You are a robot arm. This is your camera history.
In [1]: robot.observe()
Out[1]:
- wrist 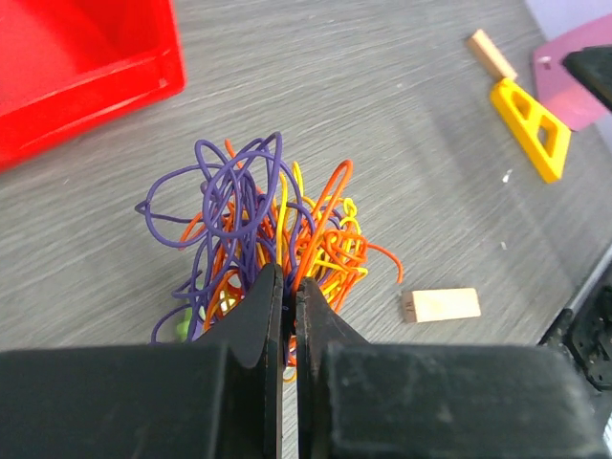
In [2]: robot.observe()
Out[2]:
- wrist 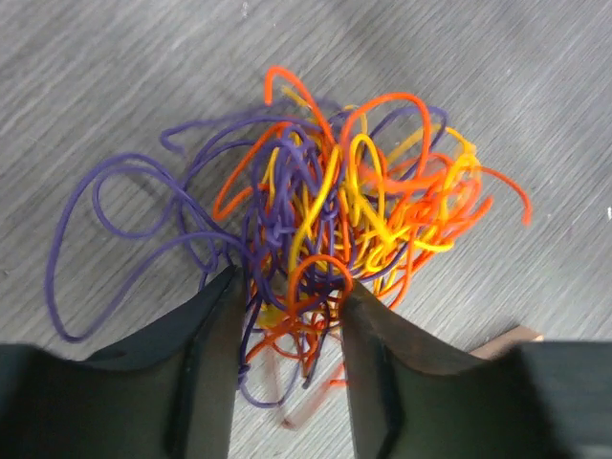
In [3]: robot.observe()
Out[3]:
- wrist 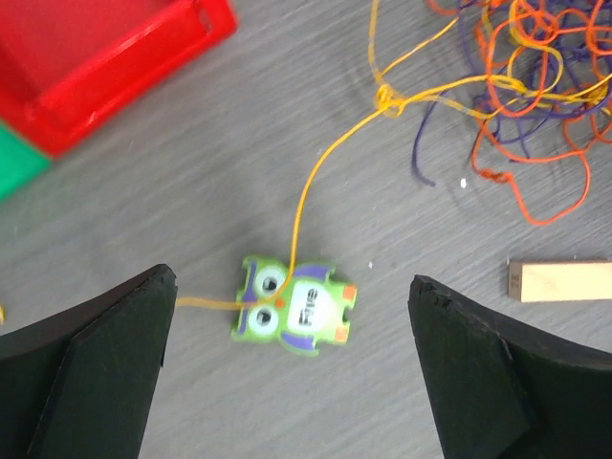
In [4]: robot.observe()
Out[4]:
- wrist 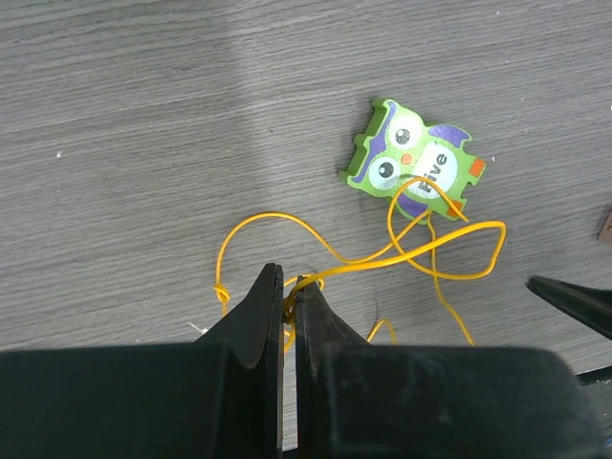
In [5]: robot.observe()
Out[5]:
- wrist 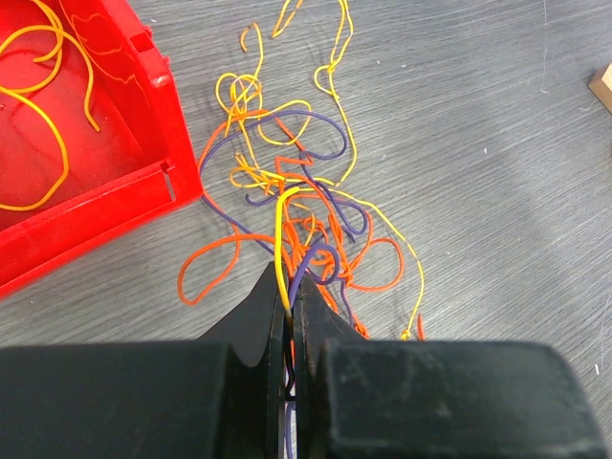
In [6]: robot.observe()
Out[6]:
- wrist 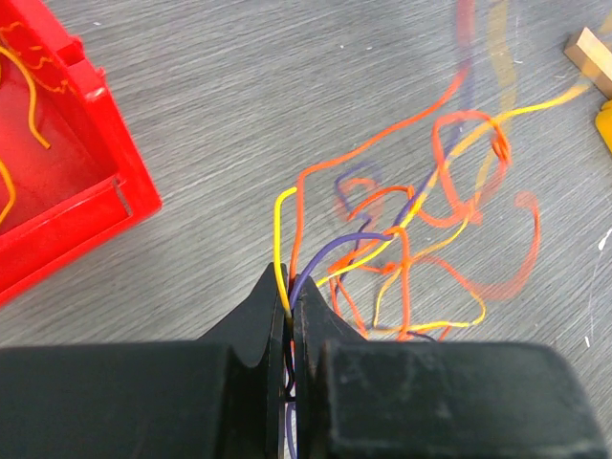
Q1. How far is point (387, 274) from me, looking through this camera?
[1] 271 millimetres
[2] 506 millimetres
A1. [1]

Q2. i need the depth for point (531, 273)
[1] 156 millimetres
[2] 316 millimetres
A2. [2]

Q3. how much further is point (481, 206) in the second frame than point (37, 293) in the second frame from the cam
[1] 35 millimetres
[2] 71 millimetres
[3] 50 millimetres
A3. [2]

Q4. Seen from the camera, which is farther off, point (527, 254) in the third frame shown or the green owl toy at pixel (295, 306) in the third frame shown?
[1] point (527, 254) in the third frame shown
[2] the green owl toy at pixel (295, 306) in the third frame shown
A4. [1]

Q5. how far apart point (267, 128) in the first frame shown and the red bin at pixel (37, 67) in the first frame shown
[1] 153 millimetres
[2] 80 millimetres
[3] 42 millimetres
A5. [1]

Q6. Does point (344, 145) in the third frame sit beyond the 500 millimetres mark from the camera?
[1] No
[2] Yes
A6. [1]

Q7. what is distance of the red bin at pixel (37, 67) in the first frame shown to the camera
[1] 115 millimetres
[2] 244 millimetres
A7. [2]

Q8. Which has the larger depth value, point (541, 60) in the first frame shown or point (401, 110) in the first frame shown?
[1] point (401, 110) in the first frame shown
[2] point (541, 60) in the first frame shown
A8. [2]

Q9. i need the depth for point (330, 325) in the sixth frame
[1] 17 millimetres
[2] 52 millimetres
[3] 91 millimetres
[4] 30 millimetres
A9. [3]

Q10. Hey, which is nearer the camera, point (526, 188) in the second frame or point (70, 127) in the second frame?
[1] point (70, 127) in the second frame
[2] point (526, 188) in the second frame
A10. [1]

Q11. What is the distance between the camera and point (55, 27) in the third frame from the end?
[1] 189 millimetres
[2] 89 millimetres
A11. [1]

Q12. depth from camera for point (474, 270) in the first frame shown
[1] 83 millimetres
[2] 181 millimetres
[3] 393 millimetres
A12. [3]

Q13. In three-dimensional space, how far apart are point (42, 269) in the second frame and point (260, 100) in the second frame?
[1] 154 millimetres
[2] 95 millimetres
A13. [2]

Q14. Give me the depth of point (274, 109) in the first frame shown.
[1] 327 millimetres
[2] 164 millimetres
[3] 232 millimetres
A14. [1]

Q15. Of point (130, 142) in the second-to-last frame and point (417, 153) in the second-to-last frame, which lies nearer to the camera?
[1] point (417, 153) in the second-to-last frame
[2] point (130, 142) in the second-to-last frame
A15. [2]

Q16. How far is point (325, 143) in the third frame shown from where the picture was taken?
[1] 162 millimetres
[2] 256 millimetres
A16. [2]

